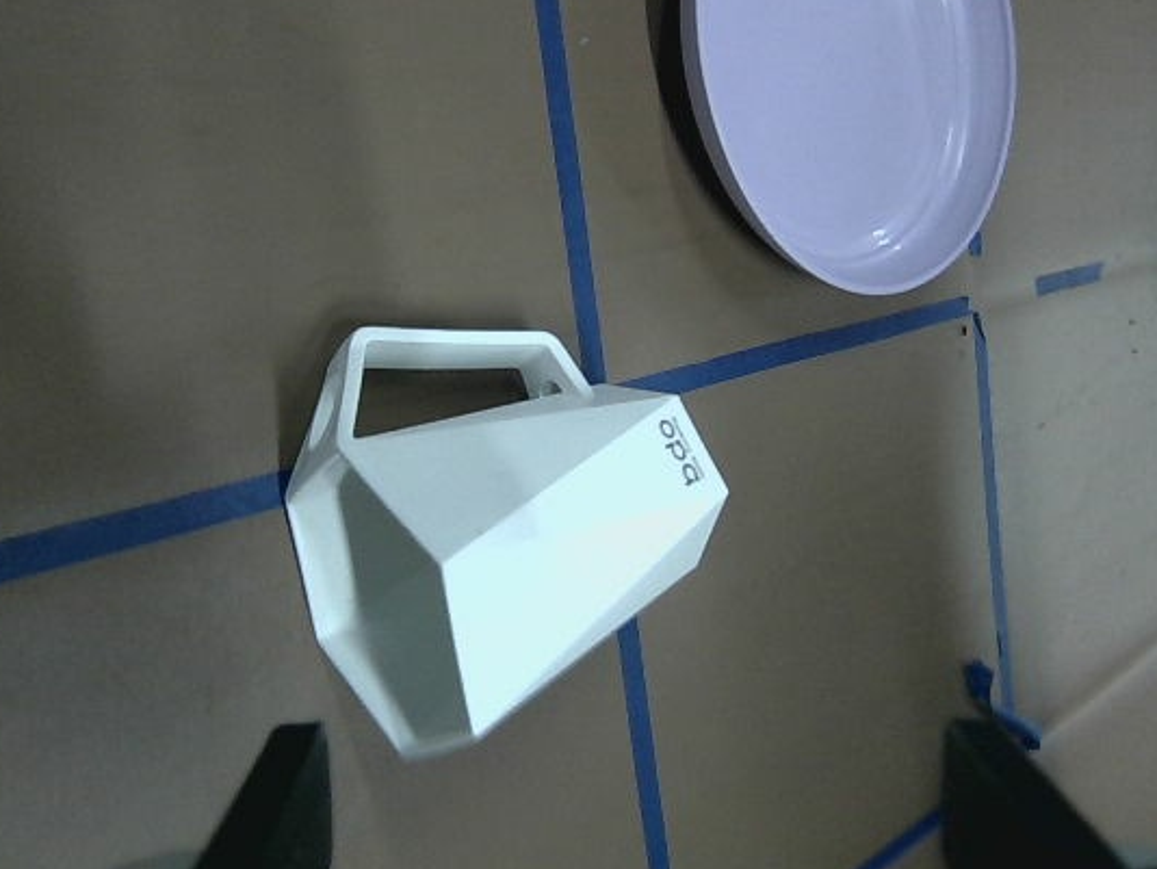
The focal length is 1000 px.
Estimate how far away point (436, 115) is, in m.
0.305
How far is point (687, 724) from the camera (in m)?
0.377
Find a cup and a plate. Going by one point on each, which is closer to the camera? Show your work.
Cup: at (512, 555), depth ≈ 24.1 cm
Plate: at (863, 55), depth ≈ 41.8 cm
Comparison: 24.1 < 41.8
Closer to the camera: cup
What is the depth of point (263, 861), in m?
0.113
